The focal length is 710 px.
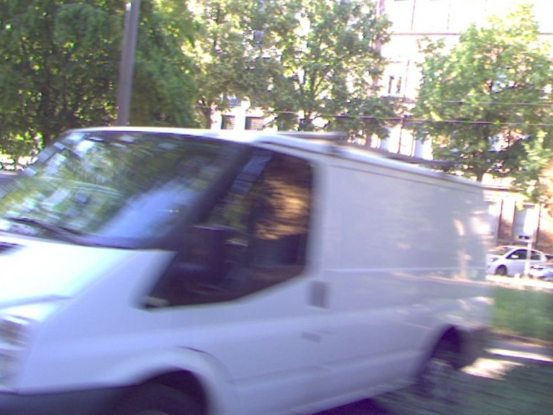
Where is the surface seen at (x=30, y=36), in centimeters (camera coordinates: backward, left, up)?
(-1734, 542, 366)

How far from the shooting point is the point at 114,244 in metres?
3.43

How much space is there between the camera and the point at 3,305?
10.5 feet

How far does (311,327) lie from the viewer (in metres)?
4.30

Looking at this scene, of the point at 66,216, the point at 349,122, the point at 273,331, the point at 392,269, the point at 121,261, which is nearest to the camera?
the point at 121,261

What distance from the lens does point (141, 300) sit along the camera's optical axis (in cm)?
340

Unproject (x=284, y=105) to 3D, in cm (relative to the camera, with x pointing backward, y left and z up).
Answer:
(-3246, -43, 437)

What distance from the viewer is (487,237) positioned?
624 centimetres

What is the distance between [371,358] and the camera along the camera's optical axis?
4799 millimetres

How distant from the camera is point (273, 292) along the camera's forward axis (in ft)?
13.3

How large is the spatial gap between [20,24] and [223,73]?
545 inches

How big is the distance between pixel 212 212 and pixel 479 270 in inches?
127

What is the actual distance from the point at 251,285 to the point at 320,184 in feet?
2.51

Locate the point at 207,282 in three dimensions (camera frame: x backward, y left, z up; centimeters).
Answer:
(-351, 33, -35)

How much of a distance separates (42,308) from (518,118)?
28.4 meters

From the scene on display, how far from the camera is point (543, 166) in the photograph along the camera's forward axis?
2550 centimetres

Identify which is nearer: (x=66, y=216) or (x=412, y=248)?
(x=66, y=216)

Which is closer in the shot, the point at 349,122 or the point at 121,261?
the point at 121,261

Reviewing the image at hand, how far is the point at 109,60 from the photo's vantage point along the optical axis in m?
19.2

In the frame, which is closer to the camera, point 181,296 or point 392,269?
point 181,296

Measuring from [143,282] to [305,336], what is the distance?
1193 mm

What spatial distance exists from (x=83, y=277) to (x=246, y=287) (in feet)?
2.96

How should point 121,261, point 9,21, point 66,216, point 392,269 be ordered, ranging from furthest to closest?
1. point 9,21
2. point 392,269
3. point 66,216
4. point 121,261
